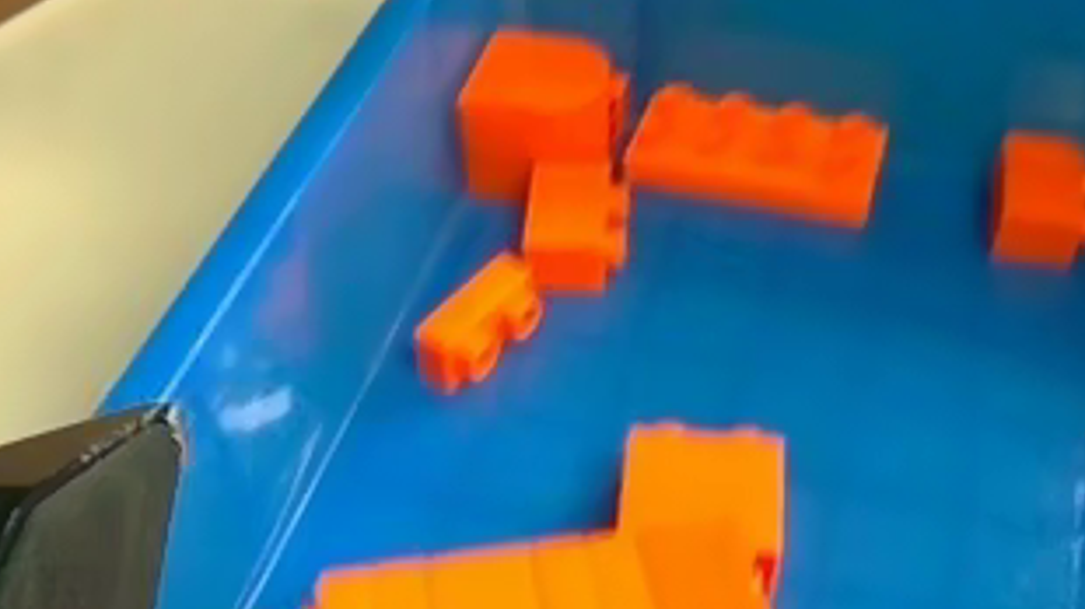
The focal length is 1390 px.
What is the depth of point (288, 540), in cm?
26.4
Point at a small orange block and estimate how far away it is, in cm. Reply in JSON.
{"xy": [575, 208], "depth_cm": 30.6}
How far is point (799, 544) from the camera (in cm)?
26.0
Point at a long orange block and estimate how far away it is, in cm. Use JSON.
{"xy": [544, 99], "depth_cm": 31.1}
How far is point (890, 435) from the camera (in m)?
0.28
